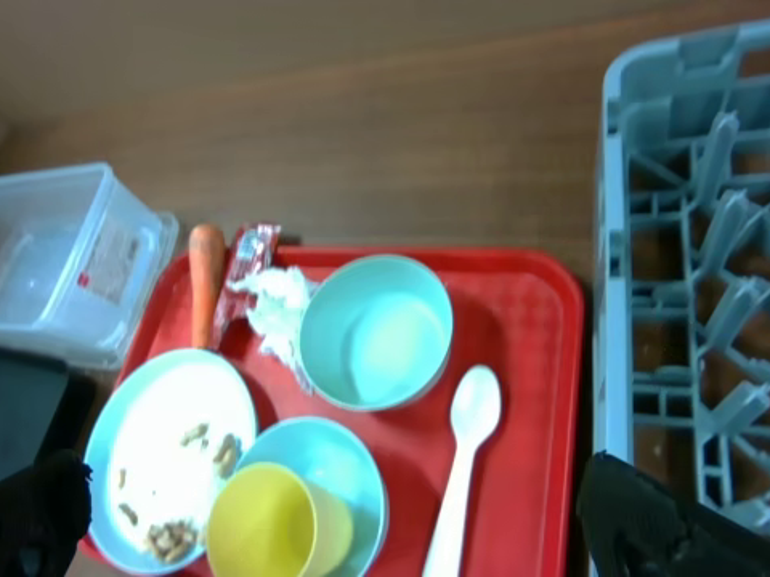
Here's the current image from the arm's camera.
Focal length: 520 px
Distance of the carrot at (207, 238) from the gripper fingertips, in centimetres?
My estimate: 43.2 cm.
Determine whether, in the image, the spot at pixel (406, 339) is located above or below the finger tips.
In the image, the spot at pixel (406, 339) is above the finger tips.
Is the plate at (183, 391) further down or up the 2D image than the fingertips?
The plate at (183, 391) is further up in the 2D image.
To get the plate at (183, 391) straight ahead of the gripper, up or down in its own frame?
It's down.
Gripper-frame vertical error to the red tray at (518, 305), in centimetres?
The gripper should go 10.5 cm down.
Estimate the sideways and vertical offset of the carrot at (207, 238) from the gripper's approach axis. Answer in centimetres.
Go 12.4 cm left and 9.4 cm down.
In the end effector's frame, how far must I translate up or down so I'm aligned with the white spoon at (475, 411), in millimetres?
It's 158 mm down in the gripper's frame.
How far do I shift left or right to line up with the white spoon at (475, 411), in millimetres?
Close to 97 mm right.
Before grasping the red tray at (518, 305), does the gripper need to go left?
No
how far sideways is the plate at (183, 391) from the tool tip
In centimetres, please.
14.1 cm left.
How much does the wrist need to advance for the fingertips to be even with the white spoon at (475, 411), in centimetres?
Approximately 22.2 cm.
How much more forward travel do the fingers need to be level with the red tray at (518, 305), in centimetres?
It's 28.1 cm.
